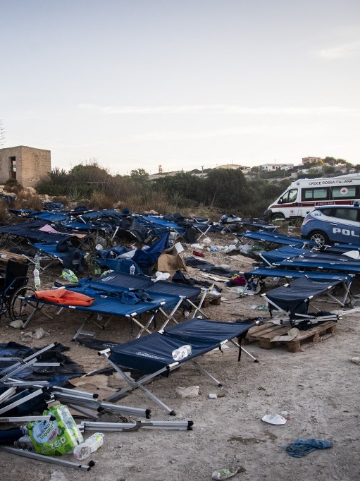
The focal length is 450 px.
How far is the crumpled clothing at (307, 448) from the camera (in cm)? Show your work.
Endpoints: (288, 454), (329, 441)
Actual span ~ 29.5 cm
Apparent span = sqrt((329 - 288)**2 + (454 - 441)**2) = 43 px
Depth = focal length * actual span / apparent span = 450 * 29.5 / 43 = 308.7 cm
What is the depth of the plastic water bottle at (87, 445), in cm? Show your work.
Endpoints: (74, 457), (103, 434)
Actual span ~ 25.9 cm
Apparent span = sqrt((103 - 74)**2 + (457 - 434)**2) = 37 px
Depth = focal length * actual span / apparent span = 450 * 25.9 / 37 = 315.0 cm
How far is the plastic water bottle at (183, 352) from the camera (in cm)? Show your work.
Endpoints: (172, 358), (191, 347)
Actual span ~ 19.8 cm
Apparent span = sqrt((191 - 172)**2 + (358 - 347)**2) = 22 px
Depth = focal length * actual span / apparent span = 450 * 19.8 / 22 = 405.0 cm
